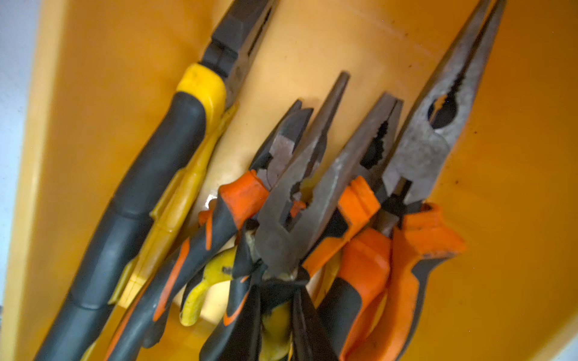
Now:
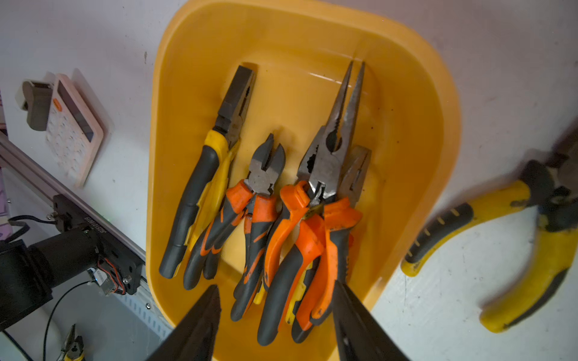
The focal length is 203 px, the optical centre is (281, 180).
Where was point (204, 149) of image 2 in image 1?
[177, 100]
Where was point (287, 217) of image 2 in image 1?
[337, 235]
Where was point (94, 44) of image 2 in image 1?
out of view
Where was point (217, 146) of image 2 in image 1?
[208, 97]
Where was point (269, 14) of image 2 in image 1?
out of view
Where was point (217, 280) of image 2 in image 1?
[166, 344]
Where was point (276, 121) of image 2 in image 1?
[305, 80]
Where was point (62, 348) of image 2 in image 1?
out of view
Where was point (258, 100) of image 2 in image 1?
[278, 38]
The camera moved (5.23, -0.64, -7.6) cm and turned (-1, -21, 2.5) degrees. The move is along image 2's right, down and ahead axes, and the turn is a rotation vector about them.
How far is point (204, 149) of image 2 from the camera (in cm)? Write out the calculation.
Same point in image 1: (177, 100)
Lens distortion: small
With the camera's turn undone = (177, 100) rotated by (1, 21, -2.5) degrees = (256, 107)
Parallax in x = 256 - 204 = 52 px
Pixels from centre = 256 - 281 = -25 px
Depth = (focal length * move right - pixels from centre * move ahead) / parallax = (203 * 5.23 - (-25) * (-7.6)) / 52 = (1061.69 - 190) / 52 = 871.69 / 52 = 16.8 cm
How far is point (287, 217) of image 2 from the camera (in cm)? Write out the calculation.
Same point in image 1: (337, 235)
Lens distortion: small
With the camera's turn undone = (337, 235) rotated by (1, 21, -2.5) degrees = (433, 237)
Parallax in x = 433 - 287 = 146 px
Pixels from centre = 433 - 281 = 152 px
Depth = (focal length * move right - pixels from centre * move ahead) / parallax = (203 * 5.23 - 152 * (-7.6)) / 146 = (1061.69 - (-1155.2)) / 146 = 2216.89 / 146 = 15.2 cm
